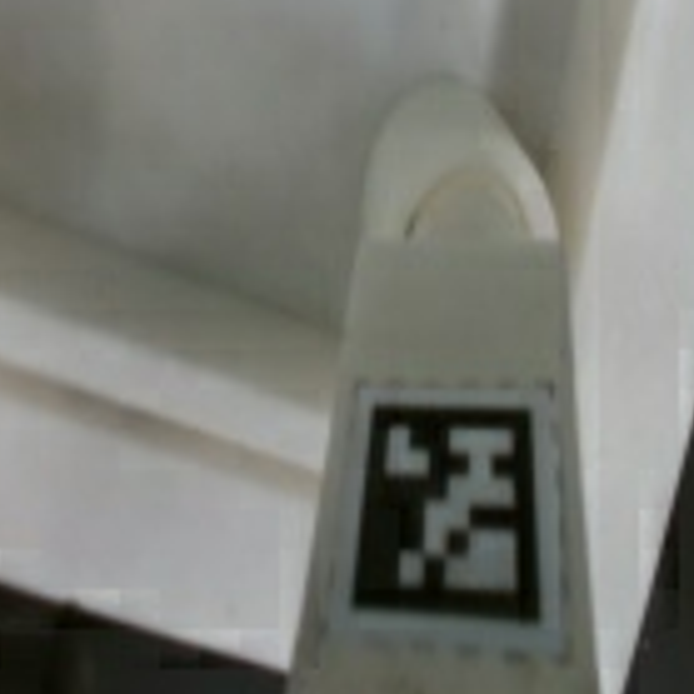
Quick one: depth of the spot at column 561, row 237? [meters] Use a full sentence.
From the viewpoint of this photo, the spot at column 561, row 237 is 0.147 meters away.
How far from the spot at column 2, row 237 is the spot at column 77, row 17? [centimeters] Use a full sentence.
Between the spot at column 77, row 17 and the spot at column 2, row 237, the distance is 2.7 centimeters.
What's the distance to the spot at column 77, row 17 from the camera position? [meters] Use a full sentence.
The camera is separated from the spot at column 77, row 17 by 0.149 meters.
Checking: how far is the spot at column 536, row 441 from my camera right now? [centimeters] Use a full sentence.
The spot at column 536, row 441 appears at a camera distance of 9.5 centimeters.
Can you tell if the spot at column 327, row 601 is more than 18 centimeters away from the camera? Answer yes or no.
no
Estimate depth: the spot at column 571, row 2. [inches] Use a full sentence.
The spot at column 571, row 2 is at a depth of 6.0 inches.
